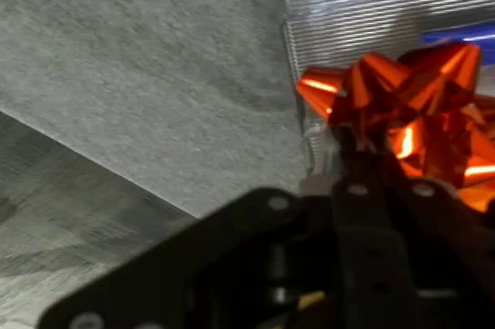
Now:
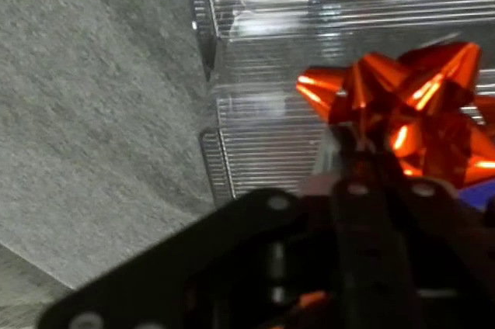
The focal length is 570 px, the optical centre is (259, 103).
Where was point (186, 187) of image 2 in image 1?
[247, 85]
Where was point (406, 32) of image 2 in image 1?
out of view
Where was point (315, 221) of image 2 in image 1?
on the gripper
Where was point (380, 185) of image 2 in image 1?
on the gripper
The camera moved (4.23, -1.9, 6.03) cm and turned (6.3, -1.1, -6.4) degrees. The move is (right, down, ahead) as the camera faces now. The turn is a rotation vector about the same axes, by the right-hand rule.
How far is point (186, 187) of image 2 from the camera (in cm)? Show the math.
In image 1: (247, 85)
Lens distortion: small
Corrected for the turn = (247, 85) rotated by (-6.3, 1.1, 6.4) degrees = (256, 147)
Disparity in x = 256 - 186 = 70 px
Pixels from centre = 256 - 259 = -3 px
Depth = (focal length · move right - pixels from centre · move ahead) / disparity = (570 · 4.23 - (-3) · 6.03) / 70 = (2411.1 - (-18.09)) / 70 = 2429.19 / 70 = 34.7 cm
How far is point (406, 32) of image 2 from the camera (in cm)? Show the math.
In image 1: out of view, so can't triangulate
Depth ≈ 23.6 cm
